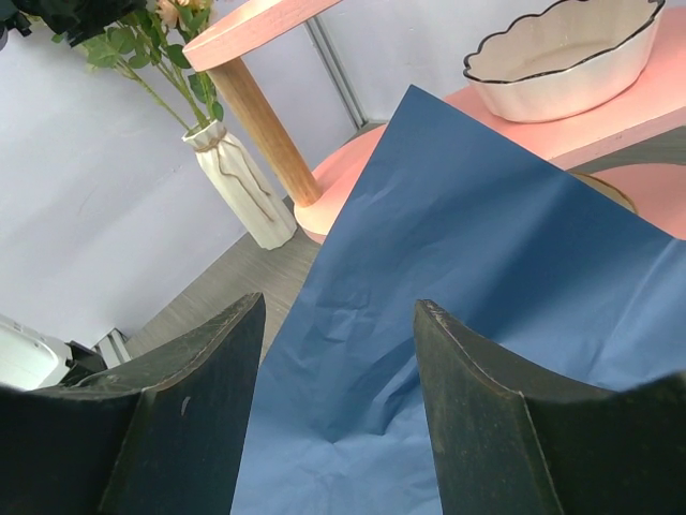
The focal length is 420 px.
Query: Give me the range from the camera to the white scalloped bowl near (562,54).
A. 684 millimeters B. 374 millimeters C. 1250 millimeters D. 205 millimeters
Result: B. 374 millimeters
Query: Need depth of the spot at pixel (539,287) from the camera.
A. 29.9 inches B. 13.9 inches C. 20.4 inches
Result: B. 13.9 inches
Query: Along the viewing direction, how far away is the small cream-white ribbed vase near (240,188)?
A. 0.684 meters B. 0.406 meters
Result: A. 0.684 meters
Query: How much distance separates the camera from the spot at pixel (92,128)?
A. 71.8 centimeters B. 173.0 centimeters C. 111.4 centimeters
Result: A. 71.8 centimeters
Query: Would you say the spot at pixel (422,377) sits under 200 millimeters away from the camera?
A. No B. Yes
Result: B. Yes
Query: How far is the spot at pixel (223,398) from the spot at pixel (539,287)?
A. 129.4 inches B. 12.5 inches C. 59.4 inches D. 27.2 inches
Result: B. 12.5 inches
